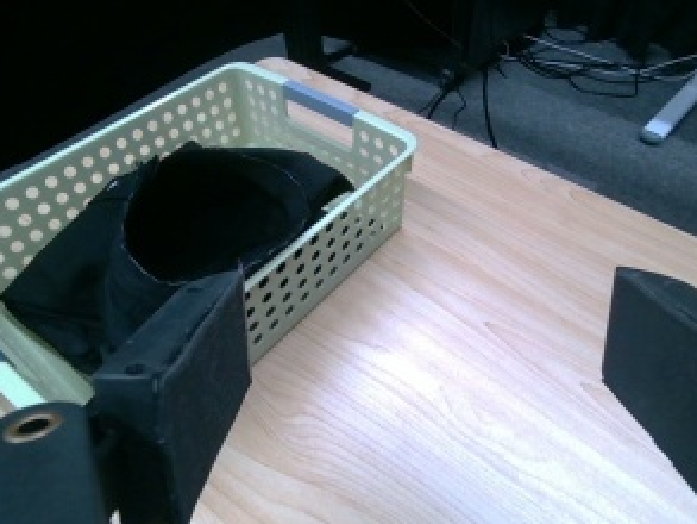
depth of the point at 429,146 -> 50.6 cm
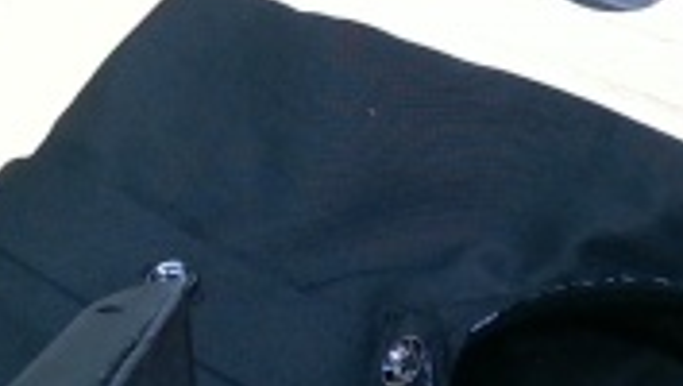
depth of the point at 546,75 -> 29.5 cm
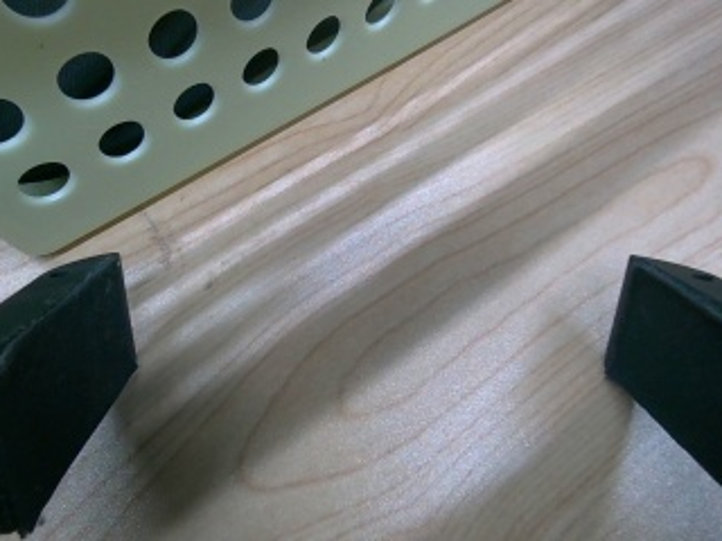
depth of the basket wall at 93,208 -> 9.9 cm
